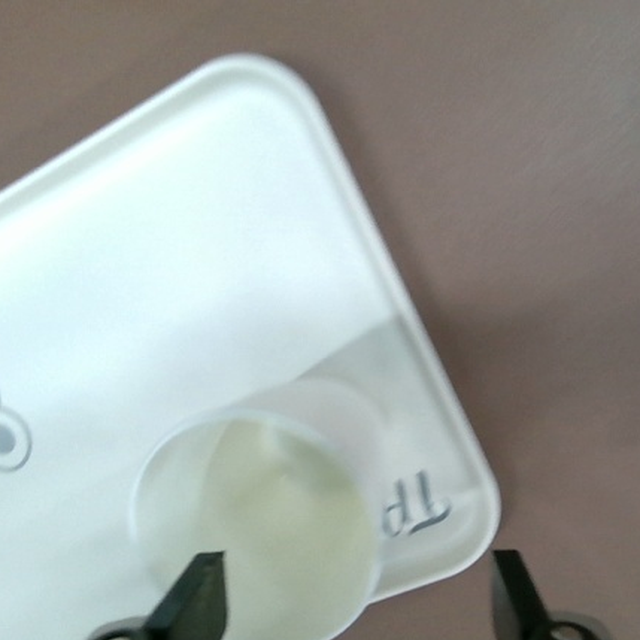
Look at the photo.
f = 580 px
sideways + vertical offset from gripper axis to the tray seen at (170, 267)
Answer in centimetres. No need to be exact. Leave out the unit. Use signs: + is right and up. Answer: (-8, 9)
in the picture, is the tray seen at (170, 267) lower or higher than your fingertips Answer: higher
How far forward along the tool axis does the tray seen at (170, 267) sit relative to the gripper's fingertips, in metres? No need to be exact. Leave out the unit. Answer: 0.08
